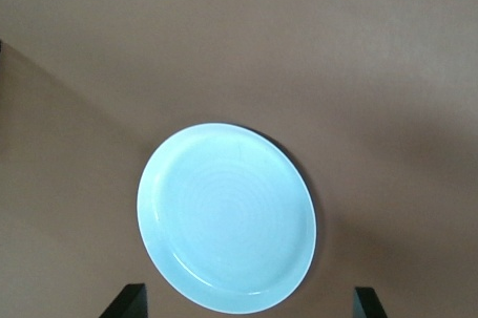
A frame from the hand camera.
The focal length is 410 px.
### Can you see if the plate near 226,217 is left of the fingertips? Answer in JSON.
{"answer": true}

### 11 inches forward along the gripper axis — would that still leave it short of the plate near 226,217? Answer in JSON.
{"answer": false}

